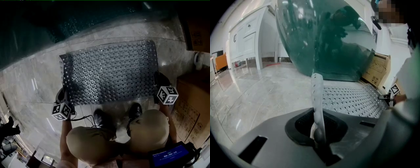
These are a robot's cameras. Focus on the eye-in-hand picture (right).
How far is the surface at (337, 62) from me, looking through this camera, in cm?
29.7 centimeters

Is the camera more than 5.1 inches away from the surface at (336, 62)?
yes

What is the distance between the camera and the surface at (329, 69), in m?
0.333 meters

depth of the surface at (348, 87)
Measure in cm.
35.2 centimeters

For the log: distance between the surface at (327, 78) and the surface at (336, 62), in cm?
14.0 centimeters

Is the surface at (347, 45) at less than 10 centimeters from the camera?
no

